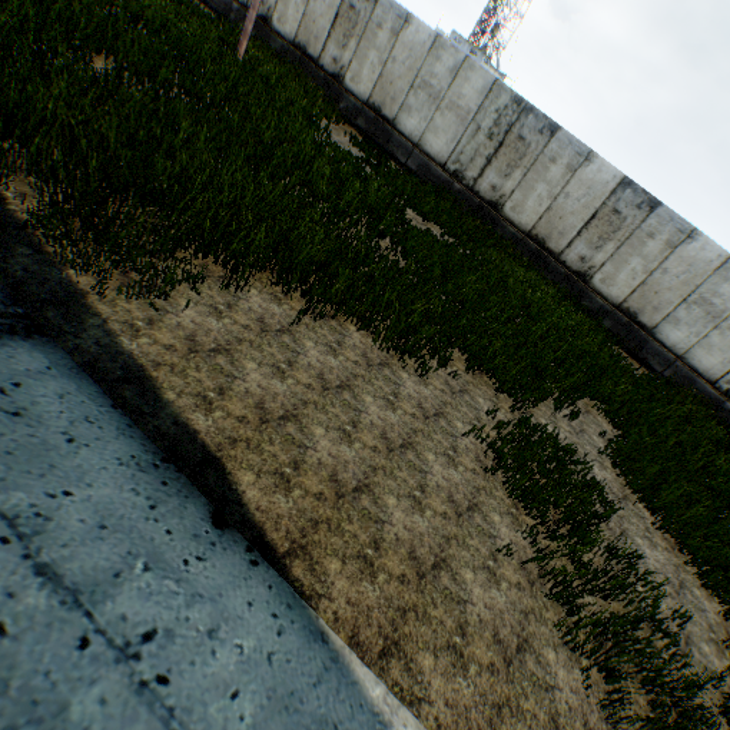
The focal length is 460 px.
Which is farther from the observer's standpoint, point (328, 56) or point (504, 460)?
point (328, 56)

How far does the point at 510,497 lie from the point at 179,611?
3924 millimetres

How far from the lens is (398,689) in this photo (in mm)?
3071

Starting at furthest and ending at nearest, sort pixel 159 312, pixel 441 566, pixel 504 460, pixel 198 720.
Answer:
pixel 504 460 > pixel 159 312 > pixel 441 566 > pixel 198 720

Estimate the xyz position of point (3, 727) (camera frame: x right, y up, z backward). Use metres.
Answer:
(-1.38, -1.40, -1.77)

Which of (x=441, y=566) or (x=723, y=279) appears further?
(x=723, y=279)

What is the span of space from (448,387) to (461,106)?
12141mm

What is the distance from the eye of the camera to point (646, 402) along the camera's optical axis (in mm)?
10663

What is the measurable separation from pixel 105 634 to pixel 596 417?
348 inches

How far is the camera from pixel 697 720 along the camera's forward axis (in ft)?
12.3

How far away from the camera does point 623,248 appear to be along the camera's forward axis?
44.7ft

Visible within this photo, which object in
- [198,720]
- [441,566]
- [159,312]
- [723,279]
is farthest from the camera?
[723,279]

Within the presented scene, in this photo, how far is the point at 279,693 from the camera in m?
2.54

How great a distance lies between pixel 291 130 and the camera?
414 inches

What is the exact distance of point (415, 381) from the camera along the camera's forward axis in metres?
6.30

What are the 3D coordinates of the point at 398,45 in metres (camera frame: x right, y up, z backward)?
(1.15, 10.39, -15.57)

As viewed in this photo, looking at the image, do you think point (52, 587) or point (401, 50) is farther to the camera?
point (401, 50)

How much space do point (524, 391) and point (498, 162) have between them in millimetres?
10044

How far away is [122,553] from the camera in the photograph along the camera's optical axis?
269 centimetres

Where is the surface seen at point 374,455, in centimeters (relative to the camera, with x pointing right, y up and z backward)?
(11, -96, -475)

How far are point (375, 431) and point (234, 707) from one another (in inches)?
119

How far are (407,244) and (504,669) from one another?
25.9 ft

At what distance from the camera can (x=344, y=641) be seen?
3.14 meters
